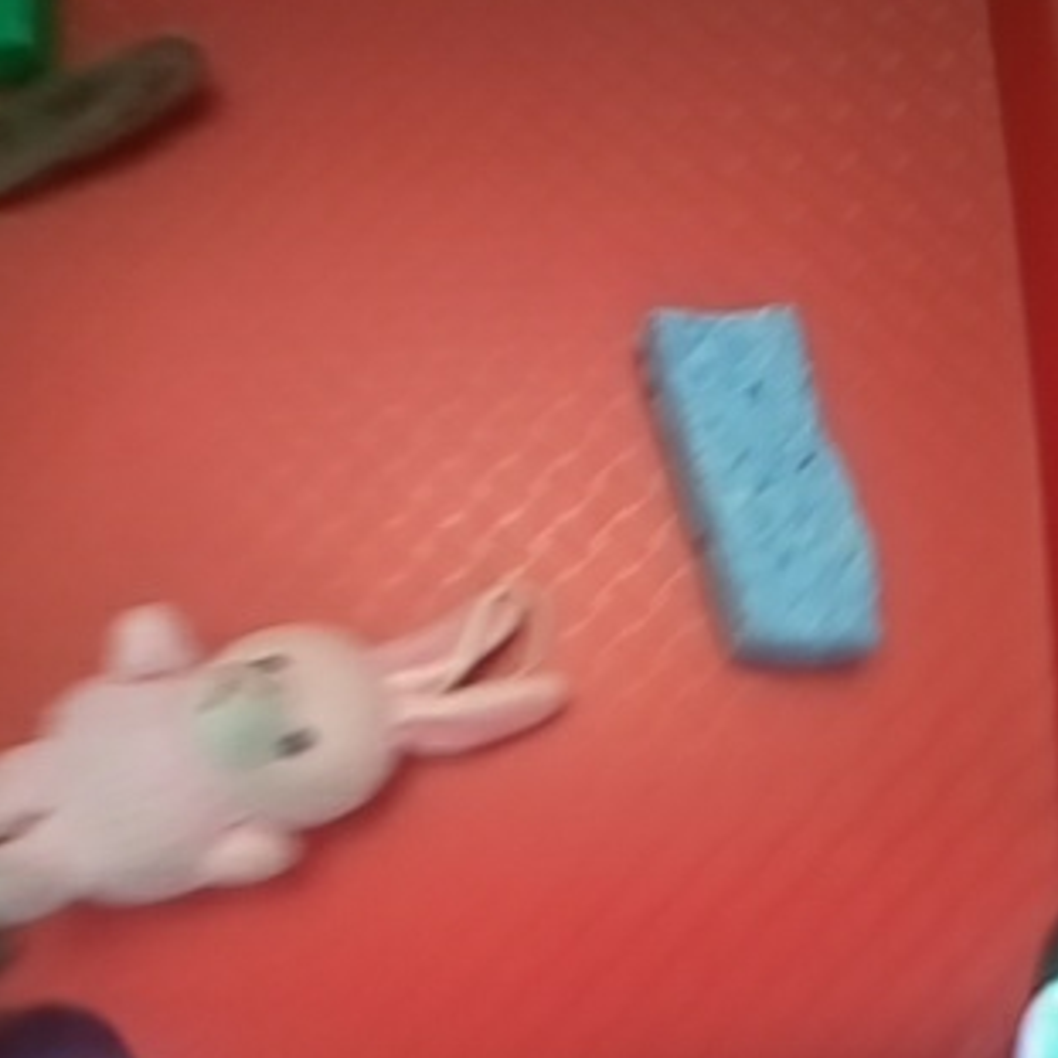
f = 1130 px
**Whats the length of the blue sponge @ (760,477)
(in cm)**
6.5

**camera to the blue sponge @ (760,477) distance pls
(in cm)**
19.6

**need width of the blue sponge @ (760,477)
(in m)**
0.029

